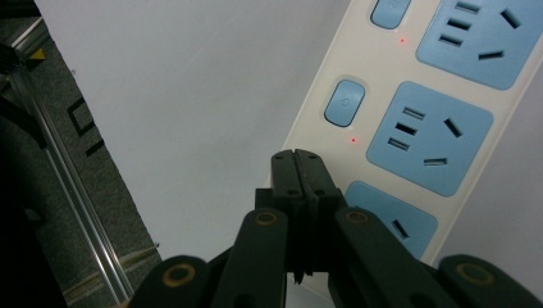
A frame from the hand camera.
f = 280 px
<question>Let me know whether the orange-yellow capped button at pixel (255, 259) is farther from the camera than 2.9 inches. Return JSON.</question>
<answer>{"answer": null}</answer>
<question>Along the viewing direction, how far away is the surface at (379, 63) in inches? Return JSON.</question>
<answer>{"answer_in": 4.3}</answer>
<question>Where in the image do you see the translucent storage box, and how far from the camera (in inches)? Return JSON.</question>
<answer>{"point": null, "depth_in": null}</answer>
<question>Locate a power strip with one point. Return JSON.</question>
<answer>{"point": [409, 128]}</answer>
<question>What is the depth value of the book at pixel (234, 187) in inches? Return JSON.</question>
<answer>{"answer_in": null}</answer>
